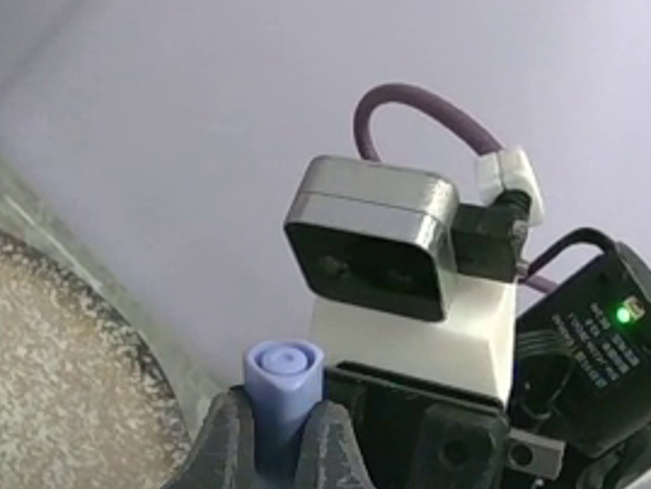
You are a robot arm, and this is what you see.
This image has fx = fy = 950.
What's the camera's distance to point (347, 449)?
The distance from the camera to point (347, 449) is 11.9 centimetres.
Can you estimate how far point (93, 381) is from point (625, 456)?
A straight line from point (625, 456) to point (93, 381) would be 39.3 centimetres long.
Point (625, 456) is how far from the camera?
Measured from the camera, point (625, 456) is 37.9 centimetres away.
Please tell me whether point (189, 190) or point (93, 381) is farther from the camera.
Given point (189, 190) and point (93, 381), the farther one from the lens is point (189, 190).
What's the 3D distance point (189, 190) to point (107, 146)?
From point (189, 190) to point (107, 146) it is 8.0 centimetres.
